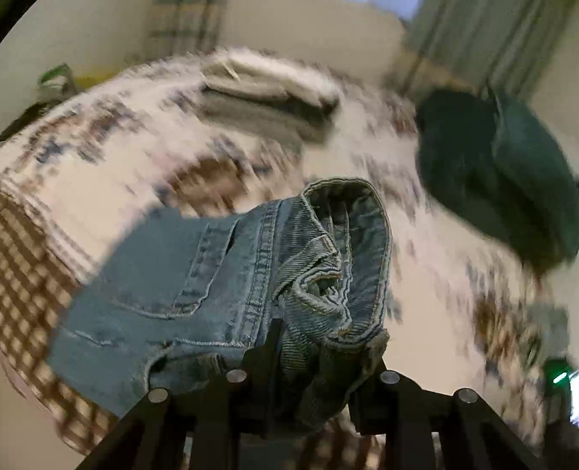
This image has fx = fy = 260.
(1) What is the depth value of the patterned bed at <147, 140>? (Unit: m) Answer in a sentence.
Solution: In this image, the depth of the patterned bed at <147, 140> is roughly 0.483 m.
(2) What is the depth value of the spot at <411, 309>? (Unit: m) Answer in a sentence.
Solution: In this image, the depth of the spot at <411, 309> is roughly 0.360 m.
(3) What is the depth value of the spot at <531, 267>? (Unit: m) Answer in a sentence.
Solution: In this image, the depth of the spot at <531, 267> is roughly 0.583 m.
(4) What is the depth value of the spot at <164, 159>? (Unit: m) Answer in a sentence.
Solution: In this image, the depth of the spot at <164, 159> is roughly 0.456 m.
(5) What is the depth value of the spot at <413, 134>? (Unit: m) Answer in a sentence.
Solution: In this image, the depth of the spot at <413, 134> is roughly 0.891 m.
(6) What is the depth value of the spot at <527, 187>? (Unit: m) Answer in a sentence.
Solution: In this image, the depth of the spot at <527, 187> is roughly 0.397 m.
